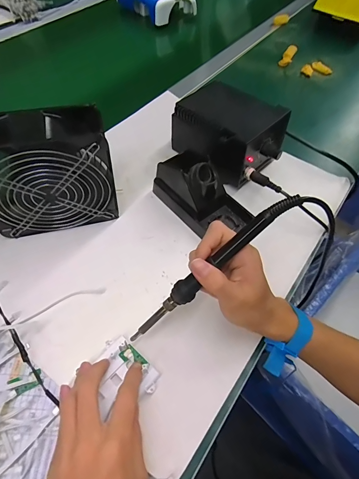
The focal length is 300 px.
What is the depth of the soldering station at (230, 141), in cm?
47.1
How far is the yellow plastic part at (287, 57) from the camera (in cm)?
71.1
